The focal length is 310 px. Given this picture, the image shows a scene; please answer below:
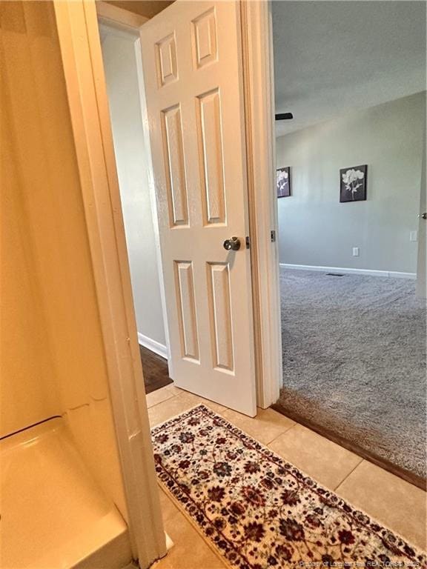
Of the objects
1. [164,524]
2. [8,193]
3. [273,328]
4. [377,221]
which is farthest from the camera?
[377,221]

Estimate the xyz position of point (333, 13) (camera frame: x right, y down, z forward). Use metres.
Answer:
(0.82, -1.86, 2.09)

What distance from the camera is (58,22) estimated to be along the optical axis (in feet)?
2.12

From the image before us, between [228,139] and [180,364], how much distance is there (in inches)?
48.3

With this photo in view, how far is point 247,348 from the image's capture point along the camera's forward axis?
1449mm

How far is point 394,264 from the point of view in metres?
4.24

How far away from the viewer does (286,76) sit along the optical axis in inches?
119

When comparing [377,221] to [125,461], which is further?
[377,221]

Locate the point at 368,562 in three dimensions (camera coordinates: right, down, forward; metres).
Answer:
(0.43, 0.78, 0.85)

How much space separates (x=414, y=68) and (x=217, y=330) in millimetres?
3369

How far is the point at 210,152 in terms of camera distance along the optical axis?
1403 millimetres

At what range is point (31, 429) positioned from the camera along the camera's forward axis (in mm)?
1367

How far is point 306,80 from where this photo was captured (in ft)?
10.3

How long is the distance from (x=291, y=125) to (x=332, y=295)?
112 inches

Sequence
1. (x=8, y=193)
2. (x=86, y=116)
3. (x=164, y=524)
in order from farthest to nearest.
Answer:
(x=8, y=193), (x=164, y=524), (x=86, y=116)

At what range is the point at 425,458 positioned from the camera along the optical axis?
3.92 ft

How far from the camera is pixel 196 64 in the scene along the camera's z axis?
137 centimetres

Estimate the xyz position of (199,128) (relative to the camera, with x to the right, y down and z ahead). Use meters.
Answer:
(-0.07, -0.72, 1.42)

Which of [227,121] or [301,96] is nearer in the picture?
[227,121]

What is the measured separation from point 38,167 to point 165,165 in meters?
0.75

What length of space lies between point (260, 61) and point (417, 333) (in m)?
2.22

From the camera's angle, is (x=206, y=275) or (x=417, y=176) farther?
(x=417, y=176)

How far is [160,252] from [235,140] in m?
0.76
